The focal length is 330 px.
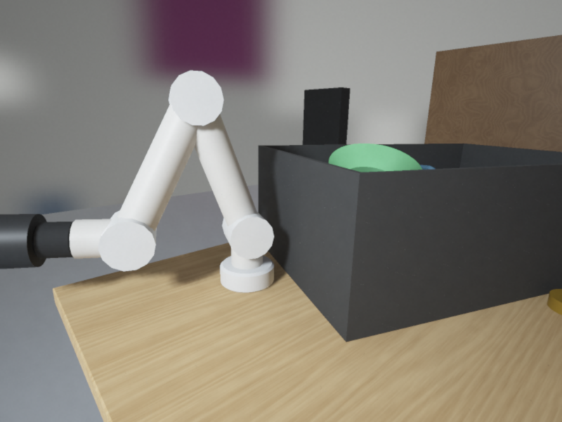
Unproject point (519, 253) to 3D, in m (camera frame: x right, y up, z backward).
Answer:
(0.365, -0.065, -0.511)

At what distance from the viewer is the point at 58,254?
451mm

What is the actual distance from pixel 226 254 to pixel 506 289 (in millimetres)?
503

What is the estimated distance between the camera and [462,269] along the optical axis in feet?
1.561

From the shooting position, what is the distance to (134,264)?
0.463 meters

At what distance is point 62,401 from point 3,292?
1.297 metres

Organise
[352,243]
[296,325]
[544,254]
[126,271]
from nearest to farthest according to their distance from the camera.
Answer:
[352,243]
[296,325]
[544,254]
[126,271]

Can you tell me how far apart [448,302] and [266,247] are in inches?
11.11

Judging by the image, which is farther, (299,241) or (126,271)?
(126,271)

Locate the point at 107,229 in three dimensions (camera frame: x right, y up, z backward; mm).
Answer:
(-229, -25, -440)

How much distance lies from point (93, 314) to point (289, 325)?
285mm

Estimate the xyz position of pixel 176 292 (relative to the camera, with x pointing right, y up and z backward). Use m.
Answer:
(-0.171, -0.134, -0.548)

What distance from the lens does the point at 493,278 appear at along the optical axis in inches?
19.88

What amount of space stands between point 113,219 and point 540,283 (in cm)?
67.7

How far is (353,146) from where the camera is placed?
0.592m

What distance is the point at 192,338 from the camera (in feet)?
1.430

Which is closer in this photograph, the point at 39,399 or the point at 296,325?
the point at 296,325

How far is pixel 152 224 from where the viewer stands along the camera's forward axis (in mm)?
479

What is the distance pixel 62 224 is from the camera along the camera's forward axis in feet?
1.496

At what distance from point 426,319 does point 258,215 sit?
29.2cm

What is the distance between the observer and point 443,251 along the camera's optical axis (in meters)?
0.453

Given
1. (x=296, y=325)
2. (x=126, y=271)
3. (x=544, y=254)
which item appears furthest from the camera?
(x=126, y=271)

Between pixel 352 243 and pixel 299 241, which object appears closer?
pixel 352 243
